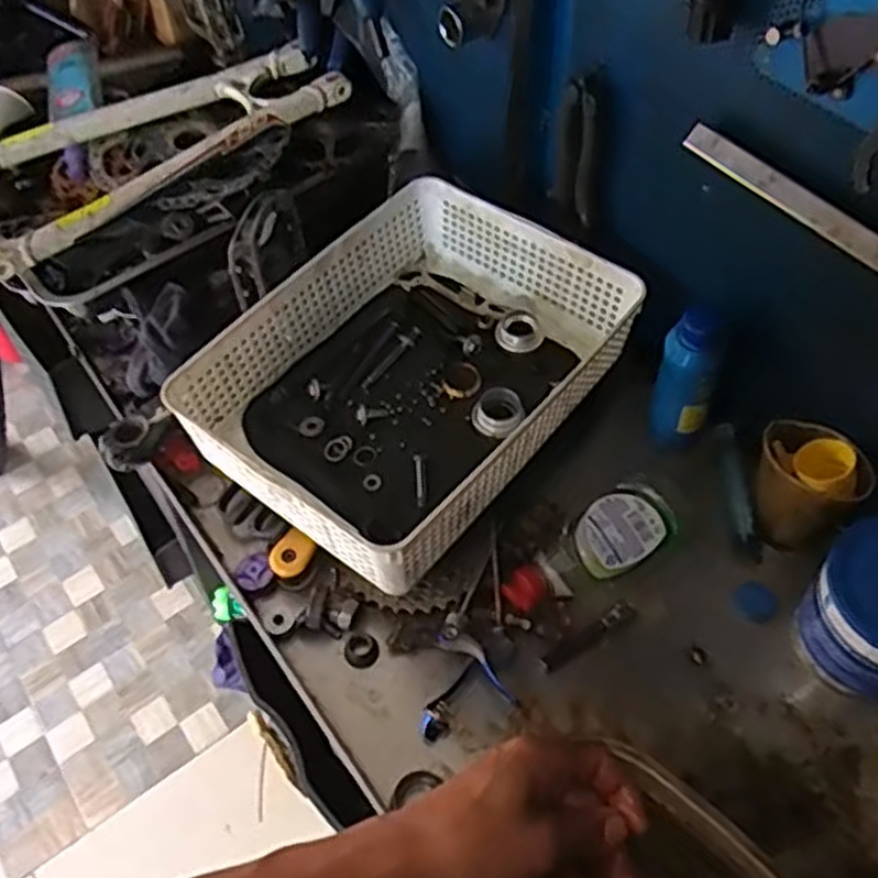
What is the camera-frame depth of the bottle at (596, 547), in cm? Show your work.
Edge pixels: (518, 612), (662, 496)
Real size parallel to the image plane ≈ 14.7 cm
Size in pixels = √((662 − 518)² + (612 − 496)²) = 185 px
Focal length ≈ 820 px
Depth = focal length × real size ÷ size in pixels = 820 × 14.7 ÷ 185 = 65.2 cm
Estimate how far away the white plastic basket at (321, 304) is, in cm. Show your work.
Edge pixels: (537, 224), (271, 512)
Real size parallel to the image plane ≈ 32.8 cm
Size in pixels = √((537 − 271)² + (512 − 224)²) = 392 px
Depth = focal length × real size ÷ size in pixels = 820 × 32.8 ÷ 392 = 68.6 cm
